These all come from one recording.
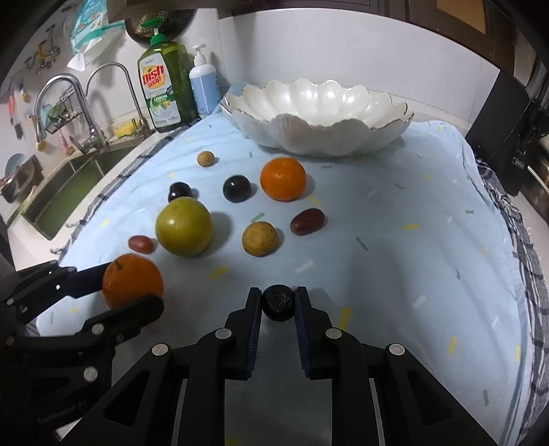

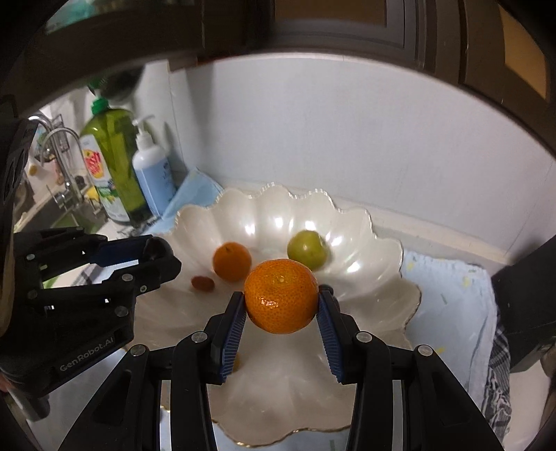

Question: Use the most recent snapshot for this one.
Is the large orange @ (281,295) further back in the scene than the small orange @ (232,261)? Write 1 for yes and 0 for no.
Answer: 0

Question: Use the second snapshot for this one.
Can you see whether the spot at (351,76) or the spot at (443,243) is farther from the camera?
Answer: It would be the spot at (443,243).

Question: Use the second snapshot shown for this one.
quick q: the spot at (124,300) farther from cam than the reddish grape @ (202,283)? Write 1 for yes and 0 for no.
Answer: 0

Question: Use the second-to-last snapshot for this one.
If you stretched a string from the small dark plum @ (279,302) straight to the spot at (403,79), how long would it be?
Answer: 48.7 cm or so.

